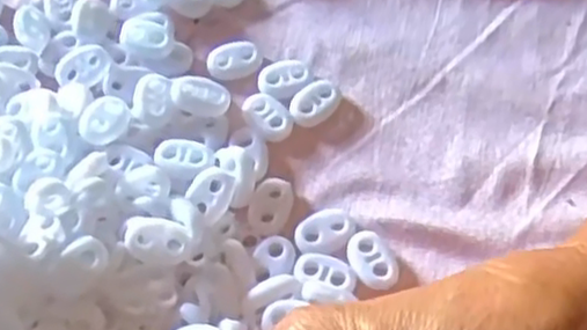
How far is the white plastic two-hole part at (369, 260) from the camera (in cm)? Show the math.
Opposite edges: (354, 234), (391, 287)
Actual size ~ 2.3 cm
Size in the image = sqrt((391 - 354)**2 + (287 - 234)**2) = 65 px
Focal length ~ 790 px
Distance = focal length * actual size / size in the image = 790 * 2.3 / 65 = 28.0 cm
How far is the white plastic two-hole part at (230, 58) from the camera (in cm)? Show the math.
Opposite edges: (206, 61), (261, 61)
Actual size ~ 2.3 cm
Size in the image = 261 - 206 = 55 px
Distance = focal length * actual size / size in the image = 790 * 2.3 / 55 = 33.0 cm
